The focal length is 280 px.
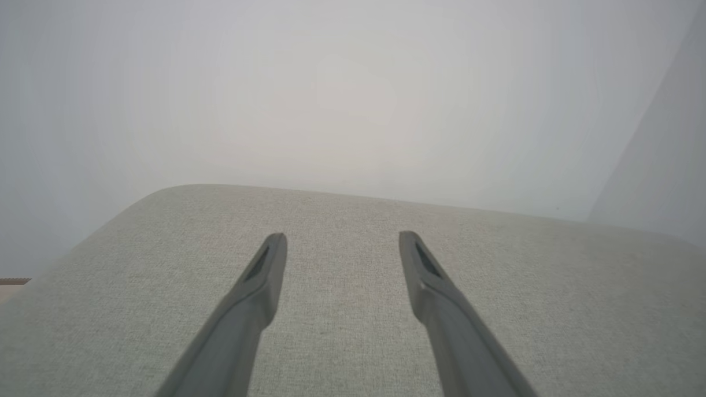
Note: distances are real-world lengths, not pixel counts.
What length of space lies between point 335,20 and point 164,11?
1.077ft

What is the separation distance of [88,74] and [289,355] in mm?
719

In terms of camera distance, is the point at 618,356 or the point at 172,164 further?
the point at 172,164

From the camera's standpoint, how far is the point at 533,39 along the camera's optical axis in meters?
0.561

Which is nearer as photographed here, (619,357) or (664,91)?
(619,357)

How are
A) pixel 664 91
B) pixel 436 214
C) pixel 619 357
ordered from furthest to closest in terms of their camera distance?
pixel 664 91, pixel 436 214, pixel 619 357

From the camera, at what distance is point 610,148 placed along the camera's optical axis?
67.7 cm

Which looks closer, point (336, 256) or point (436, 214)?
point (336, 256)

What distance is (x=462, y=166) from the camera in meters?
0.689

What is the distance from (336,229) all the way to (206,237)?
16.5 cm

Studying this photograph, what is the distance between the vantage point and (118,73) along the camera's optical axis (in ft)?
1.854

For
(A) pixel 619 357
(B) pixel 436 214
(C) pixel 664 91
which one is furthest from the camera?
(C) pixel 664 91

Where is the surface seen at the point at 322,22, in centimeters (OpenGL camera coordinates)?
(-5.7, 33.7, -53.4)

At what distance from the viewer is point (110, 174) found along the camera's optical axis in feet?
2.192

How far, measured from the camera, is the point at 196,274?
0.290 m

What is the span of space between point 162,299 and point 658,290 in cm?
56.4

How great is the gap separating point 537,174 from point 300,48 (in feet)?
2.060

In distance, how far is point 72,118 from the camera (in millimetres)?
600

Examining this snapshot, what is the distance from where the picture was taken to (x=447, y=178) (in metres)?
0.704

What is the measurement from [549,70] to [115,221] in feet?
2.724

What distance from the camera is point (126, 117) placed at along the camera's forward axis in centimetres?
61.0

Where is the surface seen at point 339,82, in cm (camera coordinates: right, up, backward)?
(-2.8, 24.4, -59.6)

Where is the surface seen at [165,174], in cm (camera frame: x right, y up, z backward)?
(-45.3, 5.7, -67.4)
